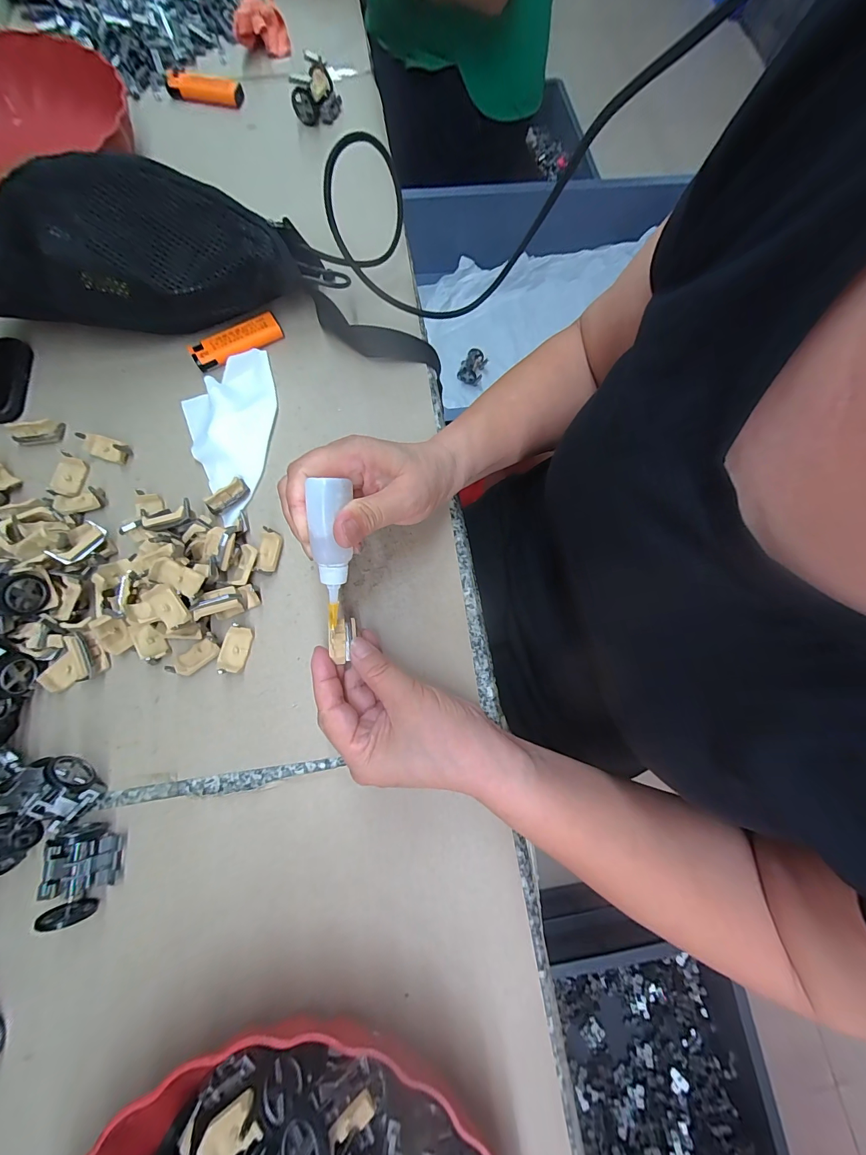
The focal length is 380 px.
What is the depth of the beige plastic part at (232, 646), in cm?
27.7
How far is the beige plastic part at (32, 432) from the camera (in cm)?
31.5
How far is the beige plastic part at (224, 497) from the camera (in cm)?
30.2
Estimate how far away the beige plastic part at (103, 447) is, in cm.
31.5
